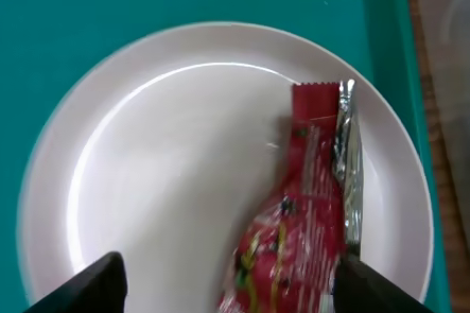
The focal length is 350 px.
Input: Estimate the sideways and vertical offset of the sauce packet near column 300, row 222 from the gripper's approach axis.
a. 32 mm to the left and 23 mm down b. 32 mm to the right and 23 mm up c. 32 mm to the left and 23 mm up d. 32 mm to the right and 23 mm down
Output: d. 32 mm to the right and 23 mm down
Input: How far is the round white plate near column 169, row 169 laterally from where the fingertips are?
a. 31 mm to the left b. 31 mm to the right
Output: a. 31 mm to the left
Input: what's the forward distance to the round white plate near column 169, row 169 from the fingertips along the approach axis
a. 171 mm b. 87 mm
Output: b. 87 mm
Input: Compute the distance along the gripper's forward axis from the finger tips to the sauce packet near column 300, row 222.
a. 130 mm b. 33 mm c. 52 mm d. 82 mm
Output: c. 52 mm
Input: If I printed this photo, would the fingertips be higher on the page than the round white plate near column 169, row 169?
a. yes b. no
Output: b. no
